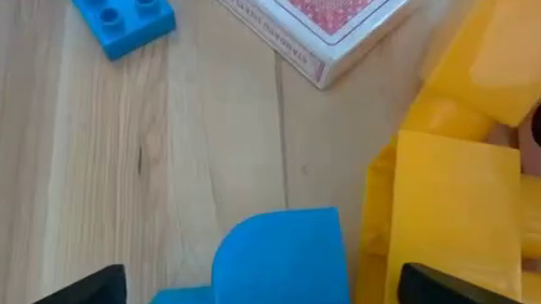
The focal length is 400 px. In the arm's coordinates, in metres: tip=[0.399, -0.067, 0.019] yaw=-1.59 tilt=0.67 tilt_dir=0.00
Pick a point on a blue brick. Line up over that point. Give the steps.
Blue brick: pixel (127, 10)
Spot straight below the gripper: (265, 294)
Error right in the image ≈ -0.052 m
Error up in the image ≈ 0.106 m
Image right, in the arm's axes = (cos(yaw), sin(yaw)) = (cos(-1.59), sin(-1.59)) = (-0.019, -1.000)
Image up, in the arm's axes = (-sin(yaw), cos(yaw)) = (1.000, -0.019)
Move = error right * image right + error up * image up = -0.052 * (-0.019, -1.000) + 0.106 * (1.000, -0.019) = (0.107, 0.050) m
New position = tip + move = (0.399, -0.067) + (0.107, 0.050) = (0.506, -0.017) m
Length of the move = sqrt(0.107^2 + 0.050^2) = 0.118 m
Lined up to begin with (within 0.02 m)? 0.118 >= 0.02, so no
